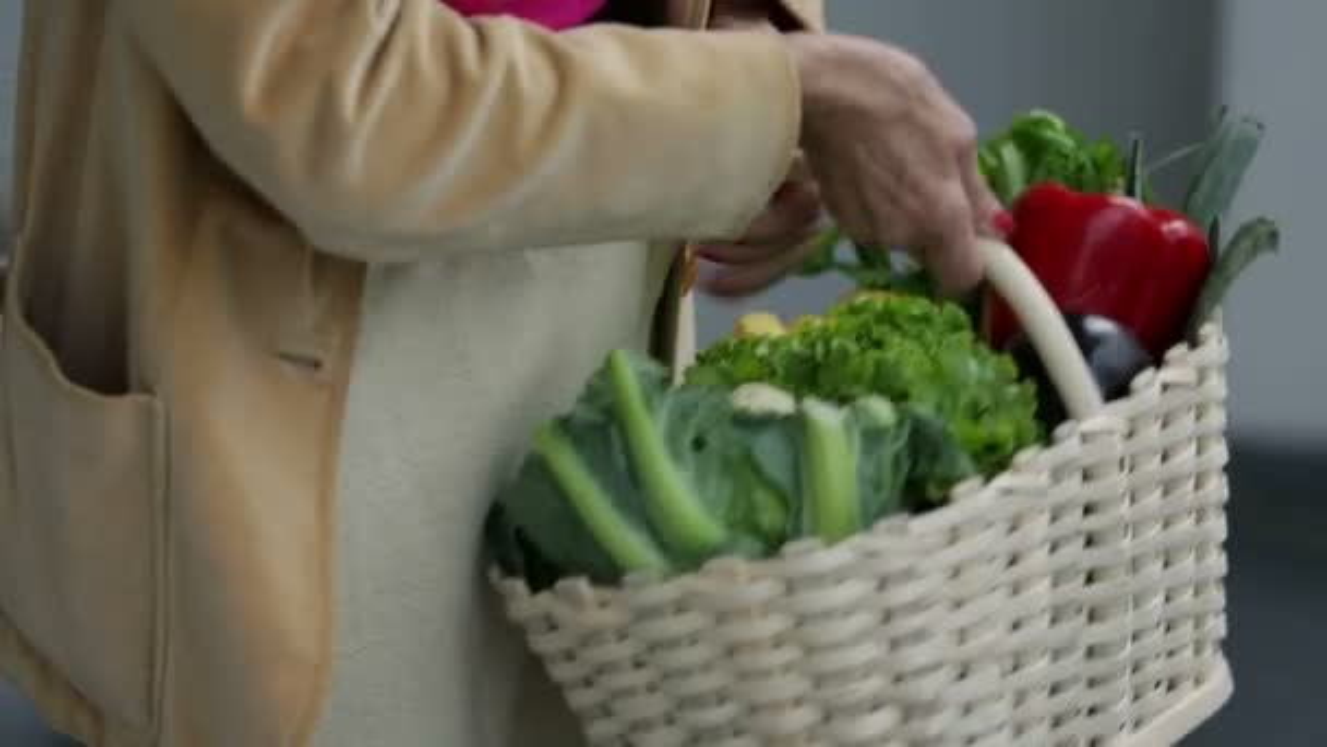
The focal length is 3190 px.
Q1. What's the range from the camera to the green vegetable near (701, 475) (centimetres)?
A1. About 149.9 centimetres from the camera.

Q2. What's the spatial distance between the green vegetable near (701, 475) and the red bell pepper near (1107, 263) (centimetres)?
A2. About 30.9 centimetres, straight-line.

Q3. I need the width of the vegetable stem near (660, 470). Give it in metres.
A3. 0.018 metres

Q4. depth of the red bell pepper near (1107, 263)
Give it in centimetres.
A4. About 169.0 centimetres.

